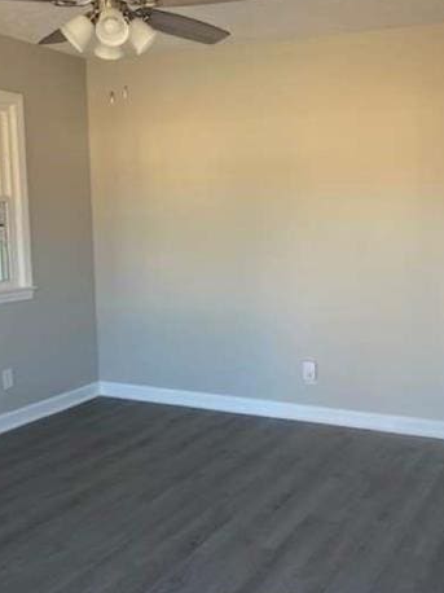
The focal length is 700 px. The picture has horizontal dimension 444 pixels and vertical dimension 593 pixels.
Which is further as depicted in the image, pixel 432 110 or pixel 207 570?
pixel 432 110

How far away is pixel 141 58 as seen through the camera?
5.20 metres

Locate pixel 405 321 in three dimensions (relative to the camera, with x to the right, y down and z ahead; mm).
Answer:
(1202, 168, 4542)

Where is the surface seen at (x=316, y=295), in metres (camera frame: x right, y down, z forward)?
(0.65, 0.00, 4.78)

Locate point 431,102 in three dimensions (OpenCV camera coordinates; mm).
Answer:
(1280, -1173, 4344)

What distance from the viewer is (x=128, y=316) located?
5.49 metres

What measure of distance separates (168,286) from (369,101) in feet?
6.35

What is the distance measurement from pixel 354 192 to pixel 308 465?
1.80 meters

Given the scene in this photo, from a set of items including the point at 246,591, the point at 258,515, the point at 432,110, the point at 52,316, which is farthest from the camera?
the point at 52,316

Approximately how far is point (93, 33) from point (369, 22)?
2121mm

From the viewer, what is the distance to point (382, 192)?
14.8ft

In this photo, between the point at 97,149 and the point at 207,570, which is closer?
the point at 207,570

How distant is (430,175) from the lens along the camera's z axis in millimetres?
4386

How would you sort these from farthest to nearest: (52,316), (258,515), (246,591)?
1. (52,316)
2. (258,515)
3. (246,591)

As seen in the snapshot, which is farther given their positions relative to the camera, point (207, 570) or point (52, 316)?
point (52, 316)

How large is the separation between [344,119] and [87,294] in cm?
235

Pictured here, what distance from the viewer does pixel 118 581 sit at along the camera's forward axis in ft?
8.89

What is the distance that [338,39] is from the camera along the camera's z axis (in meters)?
4.56

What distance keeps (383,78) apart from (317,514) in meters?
2.73

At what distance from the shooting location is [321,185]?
4691 mm

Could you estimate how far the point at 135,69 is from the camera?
5236mm

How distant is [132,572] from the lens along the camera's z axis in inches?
109

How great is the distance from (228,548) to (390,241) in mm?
2372
